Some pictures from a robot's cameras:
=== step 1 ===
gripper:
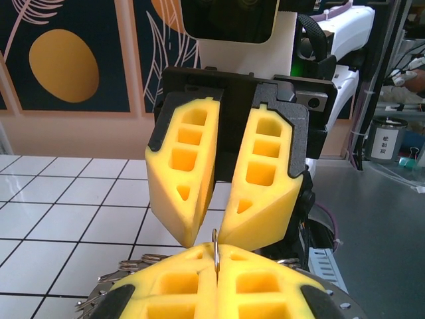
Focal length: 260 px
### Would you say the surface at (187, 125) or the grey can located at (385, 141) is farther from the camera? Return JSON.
{"answer": "grey can located at (385, 141)"}

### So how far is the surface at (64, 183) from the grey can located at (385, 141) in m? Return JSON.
{"answer_m": 0.806}

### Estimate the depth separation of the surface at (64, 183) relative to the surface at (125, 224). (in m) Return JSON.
{"answer_m": 0.114}

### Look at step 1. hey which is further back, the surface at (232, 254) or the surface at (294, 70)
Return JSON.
{"answer": "surface at (294, 70)"}

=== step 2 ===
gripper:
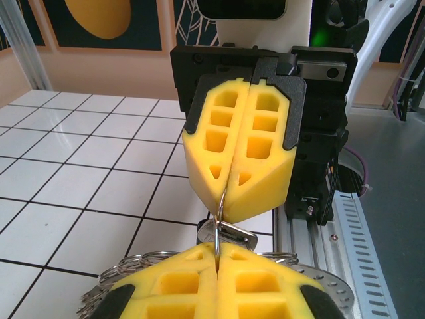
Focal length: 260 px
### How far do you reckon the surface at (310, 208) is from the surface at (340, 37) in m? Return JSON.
{"answer_m": 0.256}

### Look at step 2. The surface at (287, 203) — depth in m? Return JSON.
{"answer_m": 0.415}

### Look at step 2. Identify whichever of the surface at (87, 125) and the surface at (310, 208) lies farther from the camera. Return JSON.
{"answer": "surface at (87, 125)"}

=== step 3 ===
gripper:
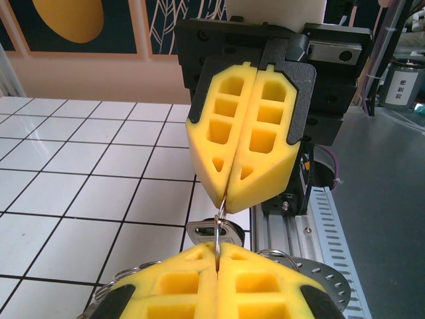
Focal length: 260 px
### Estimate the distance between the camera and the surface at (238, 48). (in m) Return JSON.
{"answer_m": 0.135}

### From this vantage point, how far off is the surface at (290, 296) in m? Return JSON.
{"answer_m": 0.060}

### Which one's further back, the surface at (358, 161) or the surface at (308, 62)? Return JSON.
{"answer": "surface at (358, 161)"}

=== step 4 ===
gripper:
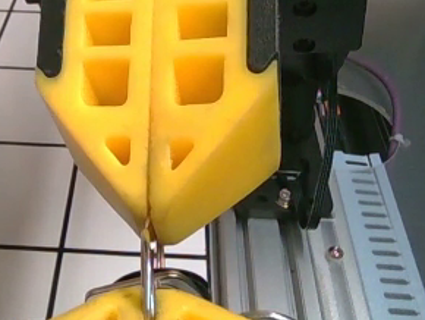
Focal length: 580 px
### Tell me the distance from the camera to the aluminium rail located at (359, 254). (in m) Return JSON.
{"answer_m": 0.415}

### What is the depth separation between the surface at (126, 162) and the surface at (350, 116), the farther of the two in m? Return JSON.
{"answer_m": 0.406}

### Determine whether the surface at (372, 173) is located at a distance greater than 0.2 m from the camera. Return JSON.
{"answer": true}

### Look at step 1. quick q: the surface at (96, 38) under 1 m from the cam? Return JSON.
{"answer": true}

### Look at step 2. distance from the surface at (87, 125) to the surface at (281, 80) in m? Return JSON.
{"answer_m": 0.591}

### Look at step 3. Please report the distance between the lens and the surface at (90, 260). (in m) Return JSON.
{"answer_m": 0.361}

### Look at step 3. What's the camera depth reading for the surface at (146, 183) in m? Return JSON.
{"answer_m": 0.476}

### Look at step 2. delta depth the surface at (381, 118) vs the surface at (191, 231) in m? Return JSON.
{"answer_m": 0.247}

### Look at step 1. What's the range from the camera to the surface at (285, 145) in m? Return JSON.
{"answer_m": 0.108}

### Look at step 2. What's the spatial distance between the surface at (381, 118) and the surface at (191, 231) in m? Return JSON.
{"answer_m": 0.548}

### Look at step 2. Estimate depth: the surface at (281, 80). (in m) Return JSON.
{"answer_m": 0.126}

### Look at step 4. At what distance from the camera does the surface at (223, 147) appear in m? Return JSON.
{"answer_m": 0.113}

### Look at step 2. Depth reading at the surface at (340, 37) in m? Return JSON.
{"answer_m": 0.221}

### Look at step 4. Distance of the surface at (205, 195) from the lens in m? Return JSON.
{"answer_m": 0.118}

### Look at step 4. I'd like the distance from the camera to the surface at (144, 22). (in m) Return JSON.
{"answer_m": 0.118}

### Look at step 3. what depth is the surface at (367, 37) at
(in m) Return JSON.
{"answer_m": 0.128}

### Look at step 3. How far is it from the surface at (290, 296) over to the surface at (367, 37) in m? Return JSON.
{"answer_m": 0.129}

